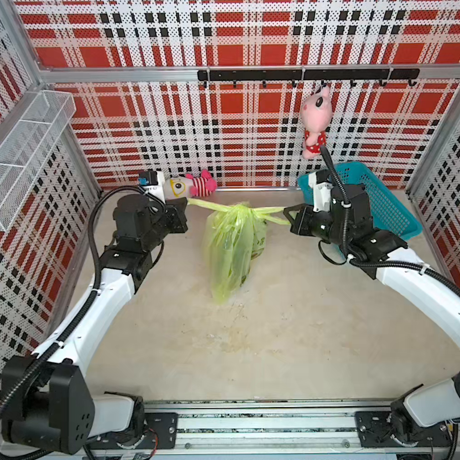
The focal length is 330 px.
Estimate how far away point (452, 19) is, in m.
0.832
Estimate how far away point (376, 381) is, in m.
0.828
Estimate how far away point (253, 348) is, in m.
0.875
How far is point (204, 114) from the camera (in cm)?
104.7
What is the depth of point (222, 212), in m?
0.817
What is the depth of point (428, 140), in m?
1.109
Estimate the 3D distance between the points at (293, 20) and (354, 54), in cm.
19.2
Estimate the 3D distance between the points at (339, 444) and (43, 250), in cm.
91.5
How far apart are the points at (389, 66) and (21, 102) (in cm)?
96.7
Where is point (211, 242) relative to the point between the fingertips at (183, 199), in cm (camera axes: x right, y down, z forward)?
6.5, 10.7, 3.1
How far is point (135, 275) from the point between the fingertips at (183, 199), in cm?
27.0
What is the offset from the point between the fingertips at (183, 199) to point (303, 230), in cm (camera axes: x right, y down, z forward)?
27.3, 7.4, -9.6
